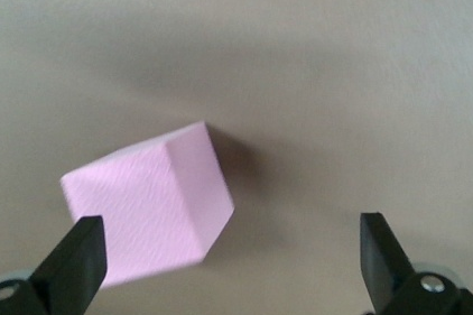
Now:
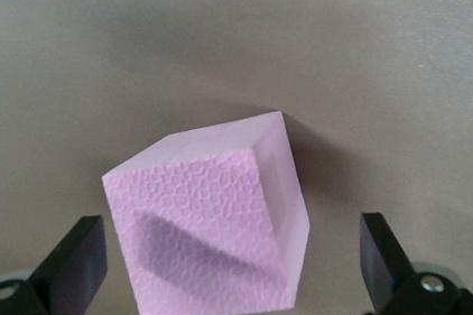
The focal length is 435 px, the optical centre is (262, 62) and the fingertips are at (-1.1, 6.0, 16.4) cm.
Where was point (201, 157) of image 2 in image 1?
[133, 156]
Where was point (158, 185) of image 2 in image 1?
[104, 180]
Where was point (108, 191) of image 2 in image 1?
[67, 188]
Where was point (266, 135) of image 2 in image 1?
[189, 140]
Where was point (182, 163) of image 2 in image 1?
[120, 161]
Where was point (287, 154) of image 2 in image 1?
[208, 153]
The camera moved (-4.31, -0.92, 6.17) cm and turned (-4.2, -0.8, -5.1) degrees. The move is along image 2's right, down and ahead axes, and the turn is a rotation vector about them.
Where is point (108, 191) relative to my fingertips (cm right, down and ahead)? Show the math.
Match in image 1: (67, 188)
Lens distortion: small
With the camera's turn undone = (67, 188) rotated by (4.2, 0.8, 5.1) degrees = (69, 136)
Shift in y = 136 − 191 = -55 px
Pixels from centre = 136 − 62 = 74 px
Depth = (focal length × move down − pixels from centre × move ahead) ÷ shift = (435 × (-0.92) − 74 × 6.17) ÷ (-55) = (-400.2 − 456.58) ÷ (-55) = -856.78 ÷ (-55) = 15.6 cm
Right of the camera = (x − centre x) × depth ÷ focal length = (108 − 262) × 15.6 ÷ 435 = -5.5 cm
Down from the camera = (y − centre y) × depth ÷ focal length = (191 − 62) × 15.6 ÷ 435 = 4.6 cm
Offset = (right, down, depth) − fingertips = (-5.5, 4.6, 15.6) − (-1.1, 6.0, 16.4) = (-4.4, -1.4, -0.8) cm
Between the fingers? maybe
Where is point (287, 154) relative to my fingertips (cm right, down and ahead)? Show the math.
Match in image 1: (208, 153)
Lens distortion: small
With the camera's turn undone = (208, 153) rotated by (4.2, 0.8, 5.1) degrees = (208, 115)
Shift in x = 208 − 287 = -79 px
Pixels from centre = 208 − 262 = -54 px
Depth = (focal length × move right − pixels from centre × move ahead) ÷ shift = (435 × (-4.31) − (-54) × 6.17) ÷ (-79) = (-1874.85 − (-333.18)) ÷ (-79) = -1541.67 ÷ (-79) = 19.5 cm
Right of the camera = (x − centre x) × depth ÷ focal length = (287 − 262) × 19.5 ÷ 435 = 1.1 cm
Down from the camera = (y − centre y) × depth ÷ focal length = (154 − 62) × 19.5 ÷ 435 = 4.1 cm
Offset = (right, down, depth) − fingertips = (1.1, 4.1, 19.5) − (-1.1, 6.0, 16.4) = (2.2, -1.9, 3.1) cm
Between the fingers? no
